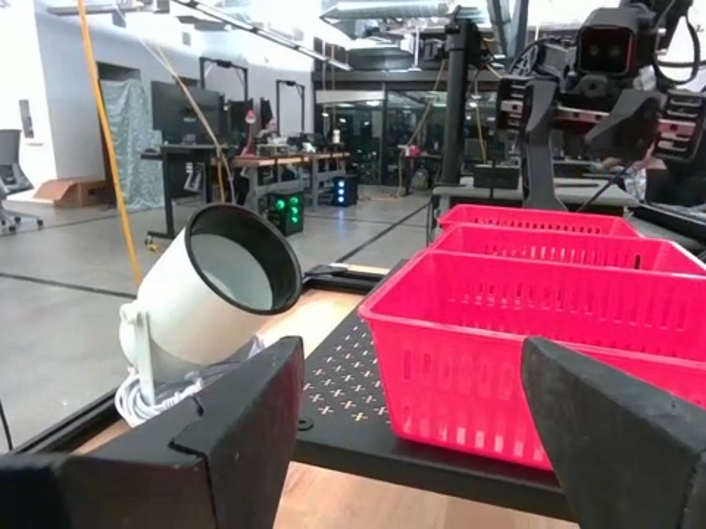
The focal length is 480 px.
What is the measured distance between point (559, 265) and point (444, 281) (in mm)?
63

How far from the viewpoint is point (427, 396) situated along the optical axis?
179 millimetres

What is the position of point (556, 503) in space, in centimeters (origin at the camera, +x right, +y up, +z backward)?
(7.7, -9.0, -17.5)

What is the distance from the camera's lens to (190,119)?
4.91 metres

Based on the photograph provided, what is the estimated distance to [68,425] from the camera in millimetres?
402

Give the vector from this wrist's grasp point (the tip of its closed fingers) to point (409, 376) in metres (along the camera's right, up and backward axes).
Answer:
(0.007, -0.022, -0.069)

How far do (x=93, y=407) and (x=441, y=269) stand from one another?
0.34 metres

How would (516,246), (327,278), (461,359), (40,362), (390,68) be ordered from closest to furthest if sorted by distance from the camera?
(461,359) < (516,246) < (327,278) < (40,362) < (390,68)

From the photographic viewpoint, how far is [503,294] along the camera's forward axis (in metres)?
0.27

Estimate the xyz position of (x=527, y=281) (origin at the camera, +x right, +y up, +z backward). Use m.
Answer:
(0.097, -0.009, -0.260)

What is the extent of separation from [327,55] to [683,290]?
619.0 cm

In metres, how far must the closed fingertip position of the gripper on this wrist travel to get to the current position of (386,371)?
0.07

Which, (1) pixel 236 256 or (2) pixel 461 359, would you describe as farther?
(1) pixel 236 256

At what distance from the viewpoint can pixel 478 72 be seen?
1.23 m

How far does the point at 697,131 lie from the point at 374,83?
5.86m

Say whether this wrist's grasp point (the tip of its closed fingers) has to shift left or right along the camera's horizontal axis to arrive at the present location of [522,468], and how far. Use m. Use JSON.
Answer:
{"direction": "right", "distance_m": 0.053}

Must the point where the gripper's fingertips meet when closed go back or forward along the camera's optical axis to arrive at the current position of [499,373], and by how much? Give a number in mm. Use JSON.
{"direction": "forward", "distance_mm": 57}

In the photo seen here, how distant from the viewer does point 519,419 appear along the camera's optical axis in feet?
0.57

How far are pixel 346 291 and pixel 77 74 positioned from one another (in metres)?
6.39

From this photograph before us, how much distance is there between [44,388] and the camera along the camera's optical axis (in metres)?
2.28

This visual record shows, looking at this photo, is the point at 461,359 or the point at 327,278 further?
the point at 327,278

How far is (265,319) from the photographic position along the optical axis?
0.39 meters

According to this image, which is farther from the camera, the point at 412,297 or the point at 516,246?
the point at 516,246

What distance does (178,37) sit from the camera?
5.58m

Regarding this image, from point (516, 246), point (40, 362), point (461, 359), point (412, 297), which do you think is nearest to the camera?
point (461, 359)

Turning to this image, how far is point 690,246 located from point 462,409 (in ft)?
3.71

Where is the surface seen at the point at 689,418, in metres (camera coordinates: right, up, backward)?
(0.047, -0.022, -0.064)
